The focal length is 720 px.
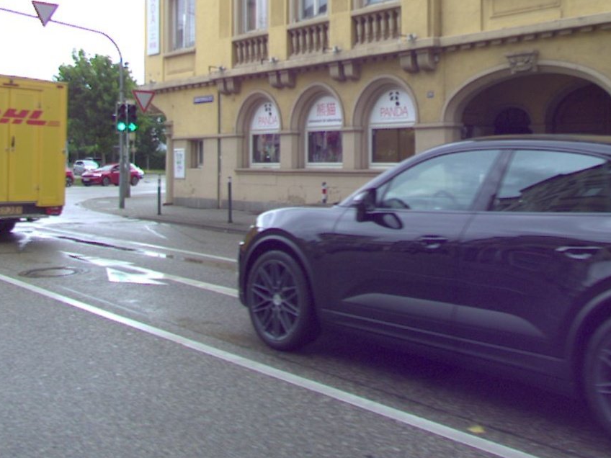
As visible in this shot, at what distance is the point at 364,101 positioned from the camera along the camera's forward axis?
16.1 meters

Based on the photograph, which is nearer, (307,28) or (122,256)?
(122,256)

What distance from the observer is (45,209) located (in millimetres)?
12952

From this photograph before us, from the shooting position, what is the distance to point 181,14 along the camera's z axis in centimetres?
2245

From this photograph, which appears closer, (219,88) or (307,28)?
(307,28)

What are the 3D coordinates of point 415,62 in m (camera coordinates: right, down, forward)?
(2.30, -3.38, 14.66)

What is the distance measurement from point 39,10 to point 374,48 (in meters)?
10.3

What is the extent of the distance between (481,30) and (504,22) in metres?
0.44

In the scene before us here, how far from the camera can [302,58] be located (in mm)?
16942

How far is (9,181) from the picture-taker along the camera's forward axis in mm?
12401

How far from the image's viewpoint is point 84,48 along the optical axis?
180 feet

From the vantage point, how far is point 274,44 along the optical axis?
17792 mm

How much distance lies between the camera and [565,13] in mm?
12162

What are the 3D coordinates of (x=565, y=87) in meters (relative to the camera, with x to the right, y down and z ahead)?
(5.39, -2.84, 14.56)

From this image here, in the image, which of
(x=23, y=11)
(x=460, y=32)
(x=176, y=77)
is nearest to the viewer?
(x=460, y=32)

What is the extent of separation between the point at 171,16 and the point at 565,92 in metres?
12.7

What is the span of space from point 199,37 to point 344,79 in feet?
20.3

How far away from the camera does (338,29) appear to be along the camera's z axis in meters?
16.1

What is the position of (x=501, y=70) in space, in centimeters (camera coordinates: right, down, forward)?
(372, -293, 1336)

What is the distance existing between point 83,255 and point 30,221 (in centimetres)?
265

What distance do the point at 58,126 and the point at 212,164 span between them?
7.95m

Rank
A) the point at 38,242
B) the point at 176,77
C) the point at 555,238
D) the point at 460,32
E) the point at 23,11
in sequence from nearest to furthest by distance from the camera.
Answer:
the point at 555,238, the point at 38,242, the point at 460,32, the point at 23,11, the point at 176,77
